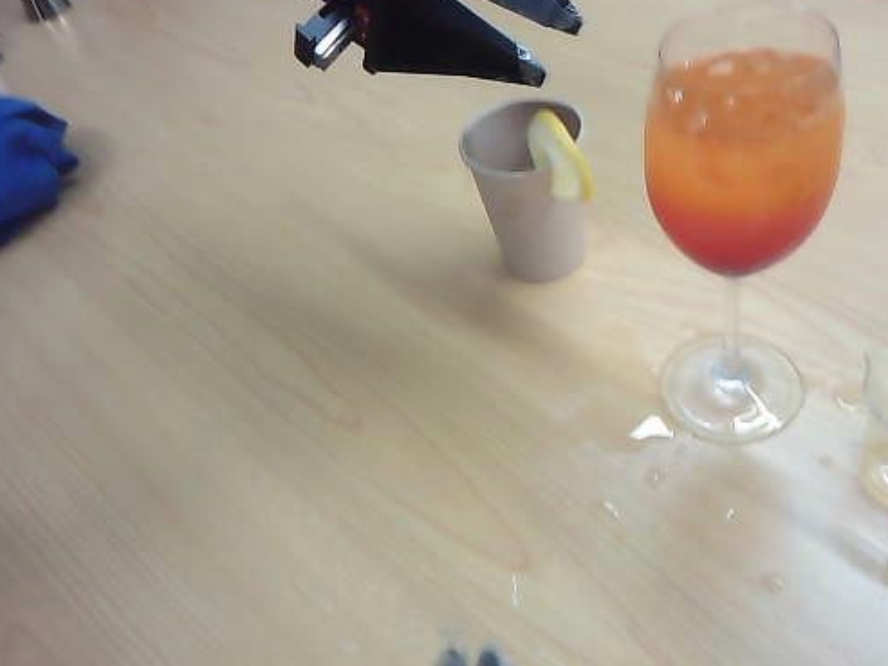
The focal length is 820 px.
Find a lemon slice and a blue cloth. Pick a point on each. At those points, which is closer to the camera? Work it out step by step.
Lemon slice: pixel (553, 150), depth ≈ 44.4 cm
Blue cloth: pixel (17, 161), depth ≈ 62.7 cm
Comparison: 44.4 < 62.7
Closer to the camera: lemon slice
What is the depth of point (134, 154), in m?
0.705
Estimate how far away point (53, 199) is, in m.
0.659
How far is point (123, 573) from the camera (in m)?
0.423
